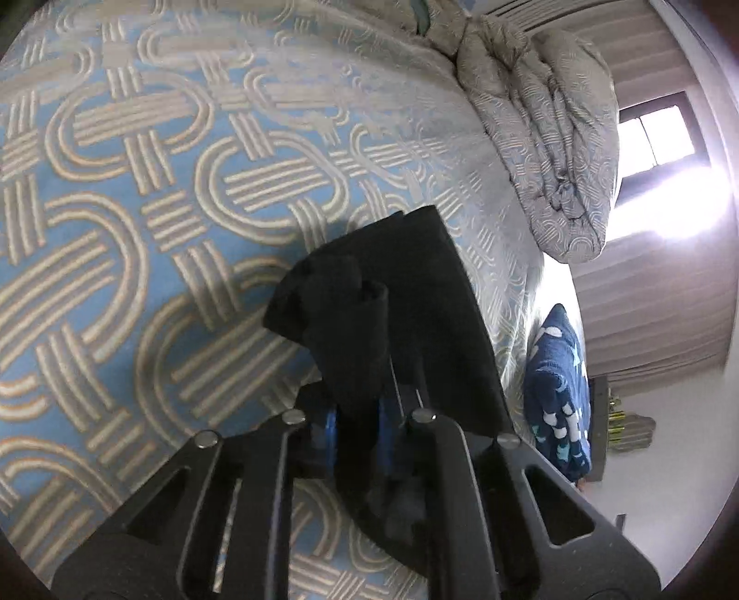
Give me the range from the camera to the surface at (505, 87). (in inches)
From where the picture was taken, the surface at (505, 87) is about 19.2 in away.
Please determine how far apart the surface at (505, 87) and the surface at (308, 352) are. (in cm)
The direct distance between the surface at (505, 87) and the surface at (308, 352) works out to 75.3 cm.
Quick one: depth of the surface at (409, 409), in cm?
The estimated depth of the surface at (409, 409) from the camera is 8.7 cm.
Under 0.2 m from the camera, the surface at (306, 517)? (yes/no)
Yes.
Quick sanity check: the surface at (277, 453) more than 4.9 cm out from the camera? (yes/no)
Yes.
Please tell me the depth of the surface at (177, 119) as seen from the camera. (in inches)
The depth of the surface at (177, 119) is 3.5 in.
